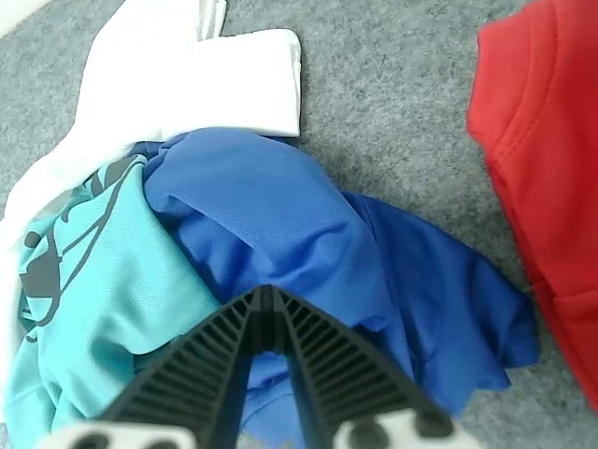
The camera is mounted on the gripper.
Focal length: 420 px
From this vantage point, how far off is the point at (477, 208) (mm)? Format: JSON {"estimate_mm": 189}
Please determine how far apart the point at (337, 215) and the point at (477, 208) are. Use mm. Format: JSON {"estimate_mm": 69}
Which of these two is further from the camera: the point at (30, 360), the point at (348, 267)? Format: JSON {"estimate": "point at (30, 360)"}
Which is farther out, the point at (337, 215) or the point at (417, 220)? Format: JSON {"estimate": "point at (417, 220)"}
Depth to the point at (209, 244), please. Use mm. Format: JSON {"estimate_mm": 189}
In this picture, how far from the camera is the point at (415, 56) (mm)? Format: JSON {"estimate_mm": 219}
